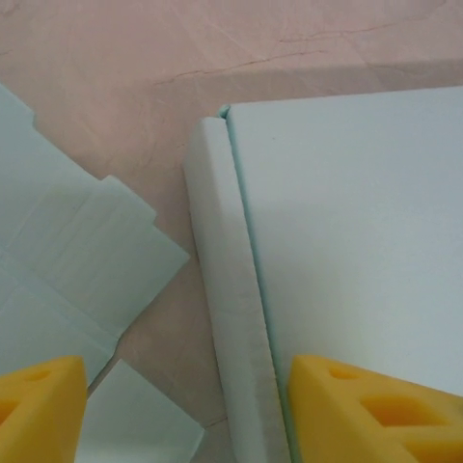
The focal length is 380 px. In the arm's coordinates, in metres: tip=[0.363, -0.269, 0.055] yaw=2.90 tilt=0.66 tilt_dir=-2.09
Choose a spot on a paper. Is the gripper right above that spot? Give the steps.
Paper: at (133, 424)
Going straight down, the gripper lands at: (164, 355)
Gap right in the picture ≈ -0.010 m
Gap up in the picture ≈ -0.021 m
Picture right, in the arm's axes = (cos(yaw), sin(yaw)) = (cos(2.90), sin(2.90)) = (-0.971, 0.239)
Picture up, in the arm's axes = (-sin(yaw), cos(yaw)) = (-0.239, -0.971)
Move = gap right × picture right + gap up × picture up = -0.010 × (-0.971, 0.239) + (-0.021) × (-0.239, -0.971) = (0.015, 0.018) m
Goal = tip + move = (0.363, -0.269) + (0.015, 0.018) = (0.378, -0.251) m
Length of the move = √(0.015² + 0.018²) = 0.023 m
Lined up (within 0.02 m)? 0.023 ≥ 0.02, so no
